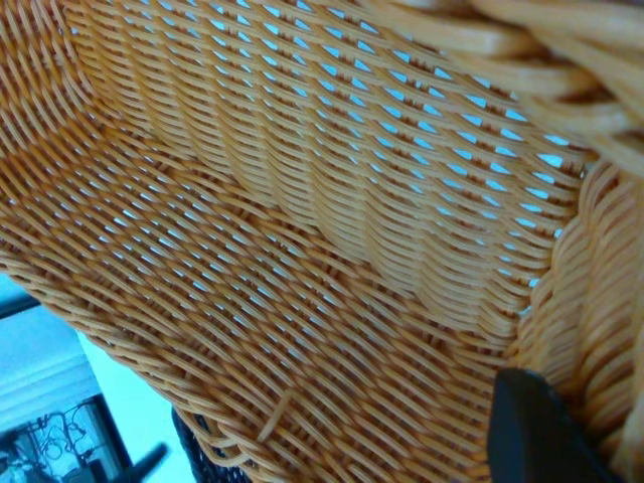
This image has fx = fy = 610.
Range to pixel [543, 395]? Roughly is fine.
roughly 4in
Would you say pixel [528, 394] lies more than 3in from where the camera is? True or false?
true
